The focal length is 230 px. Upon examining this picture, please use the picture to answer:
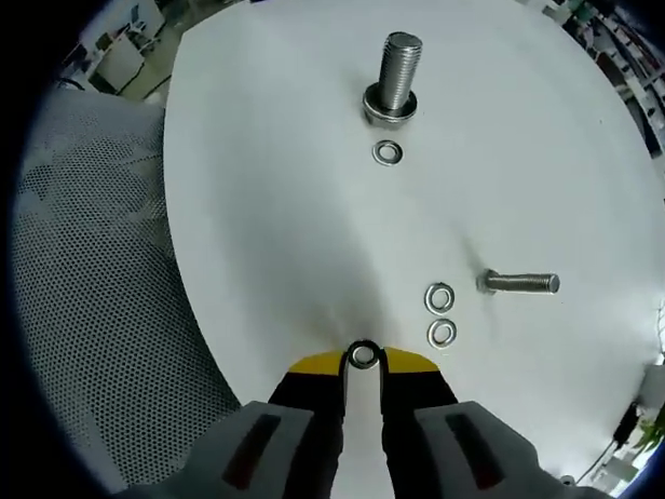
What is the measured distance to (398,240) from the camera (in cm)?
13.2

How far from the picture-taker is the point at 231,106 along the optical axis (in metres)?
0.154

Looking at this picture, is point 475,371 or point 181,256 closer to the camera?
point 475,371

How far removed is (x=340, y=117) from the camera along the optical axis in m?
0.144

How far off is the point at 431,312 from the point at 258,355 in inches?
4.46

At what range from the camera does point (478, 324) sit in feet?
0.402

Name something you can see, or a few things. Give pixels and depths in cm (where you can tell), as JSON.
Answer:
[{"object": "washer", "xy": [364, 354], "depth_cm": 12.6}, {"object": "mesh chair", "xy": [89, 283]}, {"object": "table", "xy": [260, 228], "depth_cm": 14.0}, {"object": "thick stud", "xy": [398, 72], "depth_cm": 9.1}, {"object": "thinner bolt", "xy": [520, 281], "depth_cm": 8.4}]

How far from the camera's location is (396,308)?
0.422 ft

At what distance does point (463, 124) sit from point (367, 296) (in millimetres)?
148

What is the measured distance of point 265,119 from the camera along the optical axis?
0.489ft

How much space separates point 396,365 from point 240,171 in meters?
0.152

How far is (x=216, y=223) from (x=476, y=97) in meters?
0.235

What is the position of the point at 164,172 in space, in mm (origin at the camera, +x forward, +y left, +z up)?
(155, 151, 68)

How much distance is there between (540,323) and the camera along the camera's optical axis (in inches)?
4.59

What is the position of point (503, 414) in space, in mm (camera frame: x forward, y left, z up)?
(111, -137, -138)

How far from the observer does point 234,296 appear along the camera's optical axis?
0.451 feet

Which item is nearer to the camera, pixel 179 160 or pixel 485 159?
pixel 485 159
